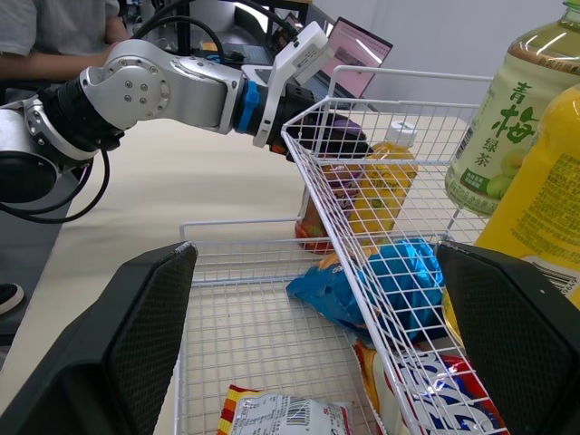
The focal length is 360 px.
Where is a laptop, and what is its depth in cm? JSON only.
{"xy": [357, 47], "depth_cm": 110.6}
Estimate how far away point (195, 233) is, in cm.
40.4
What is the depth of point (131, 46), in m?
0.28
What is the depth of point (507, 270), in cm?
7.3
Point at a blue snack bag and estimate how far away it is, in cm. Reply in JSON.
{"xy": [405, 266], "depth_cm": 26.6}
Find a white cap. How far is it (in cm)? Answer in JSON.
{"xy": [401, 133], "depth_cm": 34.5}
